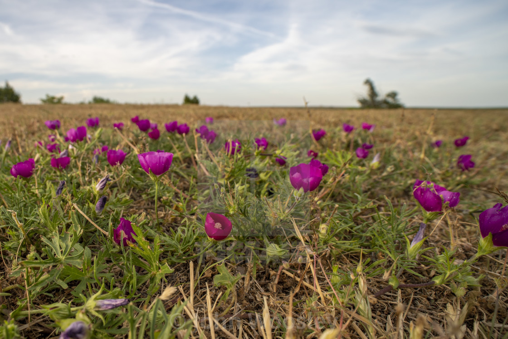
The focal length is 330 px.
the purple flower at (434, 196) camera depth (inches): 16.7
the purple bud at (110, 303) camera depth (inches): 12.3
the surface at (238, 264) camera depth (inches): 17.7
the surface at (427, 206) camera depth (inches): 17.1
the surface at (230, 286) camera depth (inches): 15.1
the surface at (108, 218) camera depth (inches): 19.1
